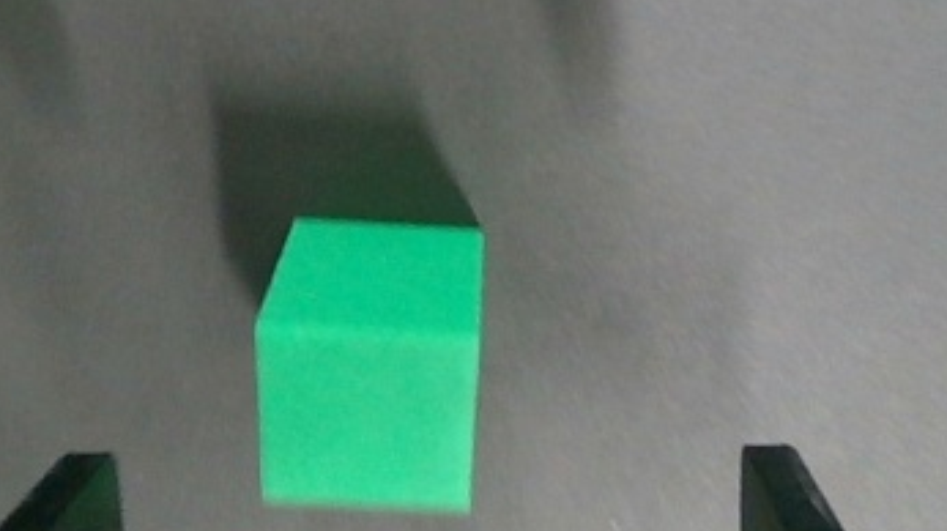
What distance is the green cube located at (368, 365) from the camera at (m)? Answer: around 0.166 metres
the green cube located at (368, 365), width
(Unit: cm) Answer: around 3.5 centimetres
